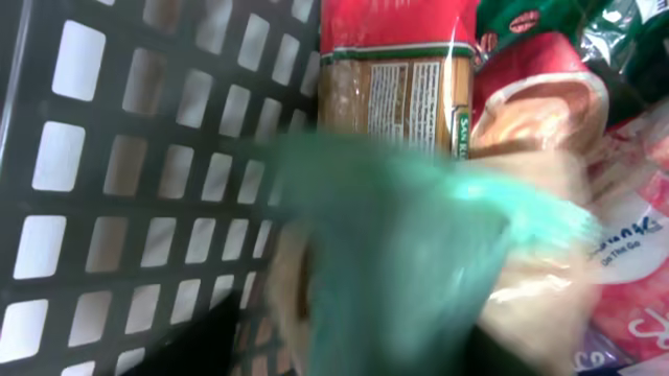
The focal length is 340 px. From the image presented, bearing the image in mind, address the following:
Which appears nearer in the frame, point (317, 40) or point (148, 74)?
point (148, 74)

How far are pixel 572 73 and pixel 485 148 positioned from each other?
0.140 feet

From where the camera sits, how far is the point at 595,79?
0.129 metres

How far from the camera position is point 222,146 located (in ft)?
0.579

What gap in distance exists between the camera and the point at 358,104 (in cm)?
16.5

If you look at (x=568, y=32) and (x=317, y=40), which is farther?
(x=317, y=40)

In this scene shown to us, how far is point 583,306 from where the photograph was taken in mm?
114

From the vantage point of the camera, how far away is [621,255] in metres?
0.109

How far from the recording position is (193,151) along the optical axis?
0.546 feet

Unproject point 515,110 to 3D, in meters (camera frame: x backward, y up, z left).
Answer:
(-0.144, 0.033, -0.077)

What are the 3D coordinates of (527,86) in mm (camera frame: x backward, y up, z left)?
(-141, 43, -80)

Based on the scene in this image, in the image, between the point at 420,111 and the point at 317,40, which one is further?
the point at 317,40

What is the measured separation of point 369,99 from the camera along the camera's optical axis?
0.161 metres

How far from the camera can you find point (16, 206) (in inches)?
4.83

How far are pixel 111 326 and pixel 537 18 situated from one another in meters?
0.238

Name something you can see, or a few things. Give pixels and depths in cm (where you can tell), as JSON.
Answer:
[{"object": "lattice wall", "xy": [125, 156], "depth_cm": 14.4}, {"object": "teal packet", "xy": [418, 250]}, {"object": "red-topped packet", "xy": [392, 73], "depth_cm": 15.6}]

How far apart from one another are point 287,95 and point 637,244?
0.168m

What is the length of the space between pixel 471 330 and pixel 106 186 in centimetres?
14.8
